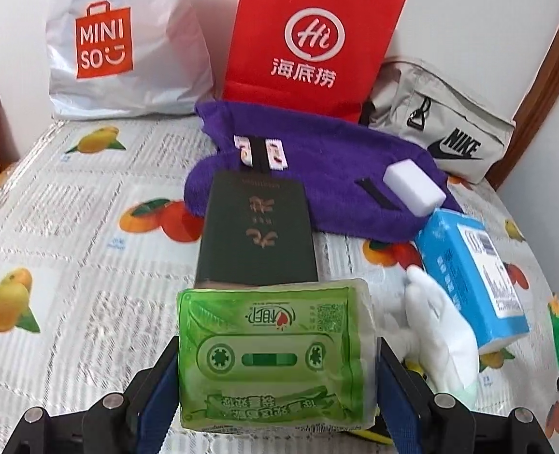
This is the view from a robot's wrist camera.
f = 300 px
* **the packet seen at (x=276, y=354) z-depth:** 91 mm
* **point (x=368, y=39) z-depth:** 364 mm
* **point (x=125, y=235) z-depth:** 242 mm
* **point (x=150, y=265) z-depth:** 229 mm
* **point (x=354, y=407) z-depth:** 86 mm
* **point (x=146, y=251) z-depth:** 238 mm
